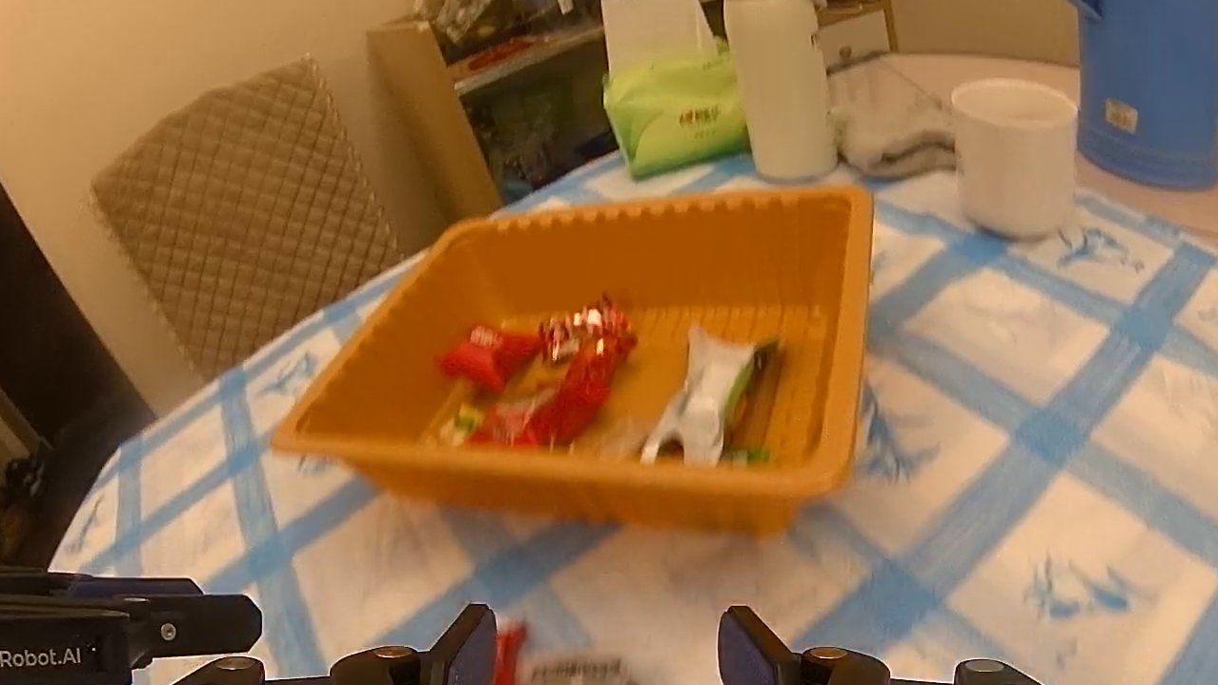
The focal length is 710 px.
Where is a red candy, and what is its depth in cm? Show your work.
Location: (490, 356)
Opposite edges: (469, 333), (512, 374)
Size in pixels = √((512 - 469)² + (374 - 333)²) = 59 px
Actual size ≈ 3.5 cm
Depth = focal length · actual size / size in pixels = 710 · 3.5 / 59 = 42.1 cm
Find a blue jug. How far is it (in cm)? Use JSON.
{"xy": [1162, 141], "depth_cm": 37.0}
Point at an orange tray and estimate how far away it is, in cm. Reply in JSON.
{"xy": [749, 266], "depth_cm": 39.1}
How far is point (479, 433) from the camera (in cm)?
35.3
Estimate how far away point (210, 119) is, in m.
0.917
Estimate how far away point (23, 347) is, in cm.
221.6
